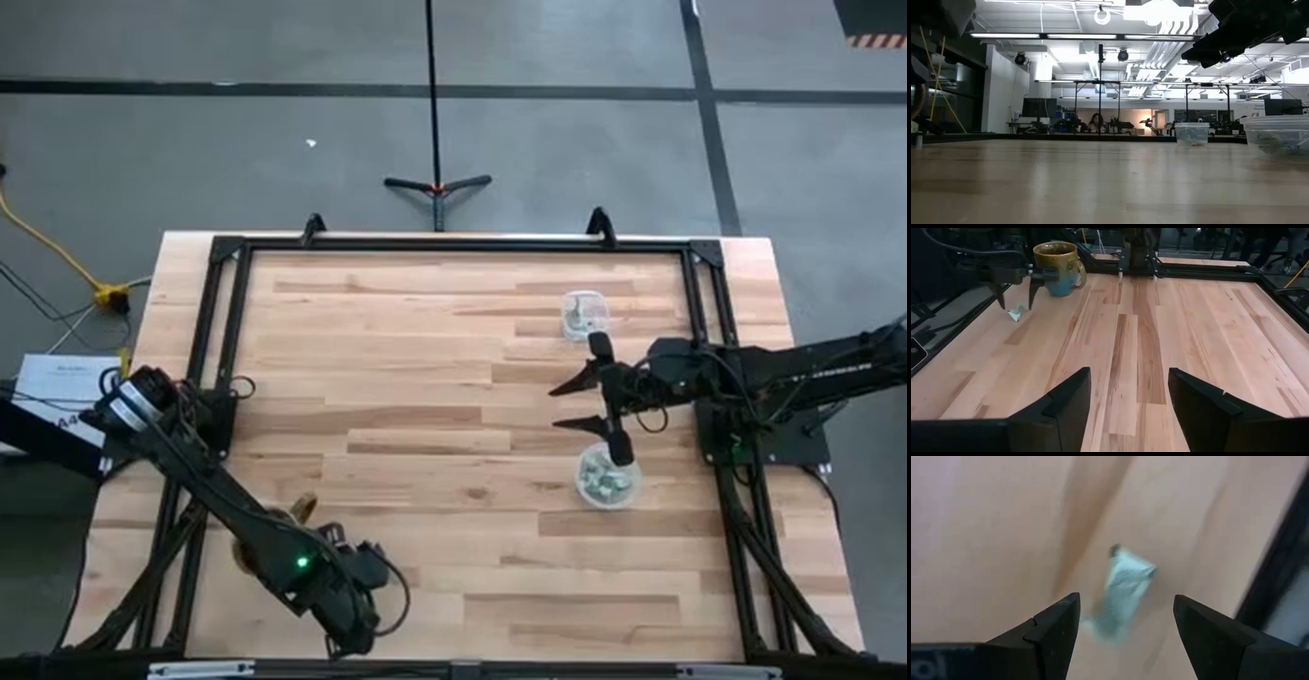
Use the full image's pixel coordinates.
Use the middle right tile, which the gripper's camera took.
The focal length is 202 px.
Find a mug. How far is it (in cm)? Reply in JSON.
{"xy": [1056, 266], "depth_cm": 44.4}
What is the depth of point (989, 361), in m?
0.35
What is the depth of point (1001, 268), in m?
0.34
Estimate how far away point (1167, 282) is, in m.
0.60
